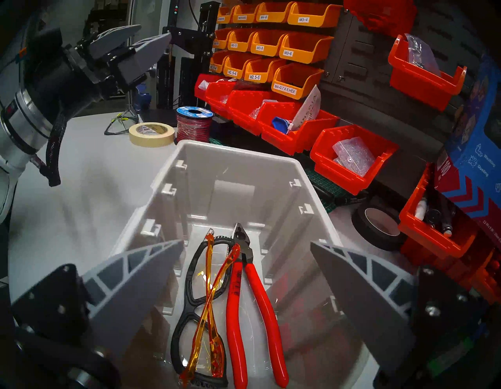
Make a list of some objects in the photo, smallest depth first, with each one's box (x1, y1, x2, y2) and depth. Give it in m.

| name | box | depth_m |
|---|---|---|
| red plastic bin | [310, 125, 398, 195] | 0.312 |
| clear plastic bag | [332, 137, 375, 177] | 0.313 |
| black tape roll | [351, 203, 406, 251] | 0.337 |
| red plastic bin | [257, 102, 339, 155] | 0.339 |
| orange plastic bin | [287, 2, 343, 27] | 0.352 |
| orange plastic bin | [256, 2, 294, 23] | 0.387 |
| orange plastic bin | [279, 32, 334, 64] | 0.401 |
| red plastic bin | [227, 90, 291, 136] | 0.440 |
| orange plastic bin | [272, 63, 324, 100] | 0.450 |
| orange plastic bin | [250, 29, 288, 57] | 0.459 |
| masking tape roll | [129, 122, 175, 147] | 0.474 |
| red plastic bin | [205, 82, 236, 120] | 0.490 |
| orange plastic bin | [244, 58, 287, 83] | 0.506 |
| red plastic bin | [194, 74, 228, 101] | 0.538 |

